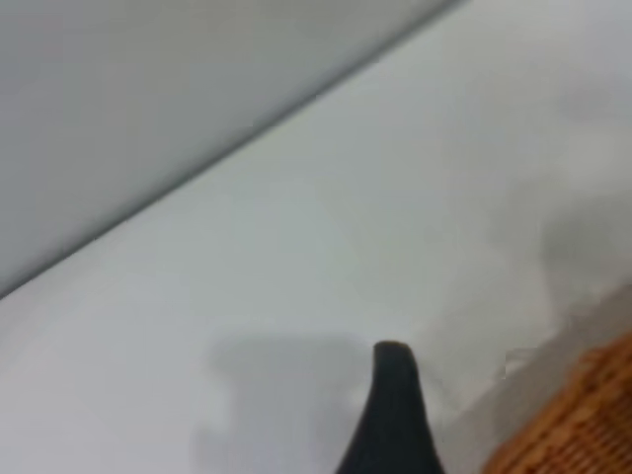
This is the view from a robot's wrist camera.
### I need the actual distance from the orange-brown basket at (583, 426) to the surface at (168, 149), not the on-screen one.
32.5 centimetres

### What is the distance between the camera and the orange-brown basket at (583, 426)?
36.5 centimetres

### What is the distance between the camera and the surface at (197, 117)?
42.4 centimetres

